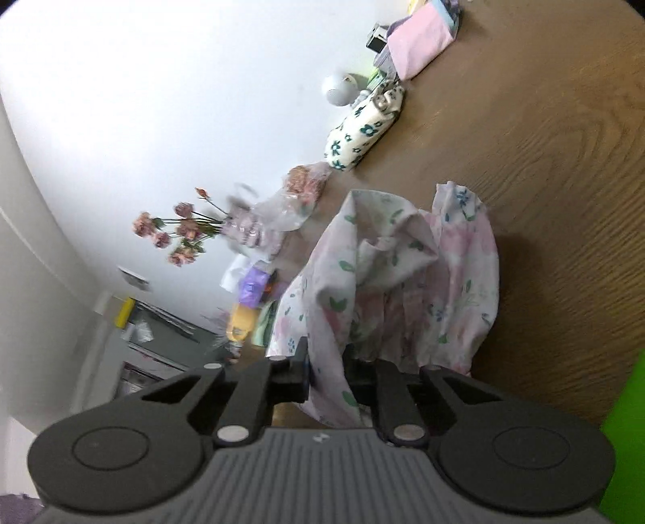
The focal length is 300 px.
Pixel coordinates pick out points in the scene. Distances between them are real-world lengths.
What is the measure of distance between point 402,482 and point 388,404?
0.026m

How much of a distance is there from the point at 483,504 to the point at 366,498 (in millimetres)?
21

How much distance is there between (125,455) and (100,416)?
0.053 ft

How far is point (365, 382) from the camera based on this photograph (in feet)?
0.294

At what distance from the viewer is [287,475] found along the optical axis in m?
0.045

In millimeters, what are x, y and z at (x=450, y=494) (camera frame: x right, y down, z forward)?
(21, 38, 39)

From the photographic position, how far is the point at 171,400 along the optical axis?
7.3 centimetres

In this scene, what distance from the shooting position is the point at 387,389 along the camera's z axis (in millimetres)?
76

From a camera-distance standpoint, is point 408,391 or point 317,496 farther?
point 408,391

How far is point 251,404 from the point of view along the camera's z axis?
0.067 metres

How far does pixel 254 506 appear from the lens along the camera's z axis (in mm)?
38

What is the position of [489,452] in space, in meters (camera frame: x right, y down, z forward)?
(0.033, 0.035, 0.047)

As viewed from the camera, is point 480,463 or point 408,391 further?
point 408,391

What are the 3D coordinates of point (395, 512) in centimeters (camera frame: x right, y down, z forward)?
(1.1, 3.8, 3.7)

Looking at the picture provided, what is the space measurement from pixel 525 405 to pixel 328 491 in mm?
52

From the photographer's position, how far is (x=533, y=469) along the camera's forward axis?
39mm

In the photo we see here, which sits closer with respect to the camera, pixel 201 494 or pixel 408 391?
pixel 201 494

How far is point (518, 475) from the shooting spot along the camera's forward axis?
0.039 meters

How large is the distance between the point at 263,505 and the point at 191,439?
23 millimetres

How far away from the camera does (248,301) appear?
0.975 m

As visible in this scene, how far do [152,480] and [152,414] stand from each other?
0.070 ft
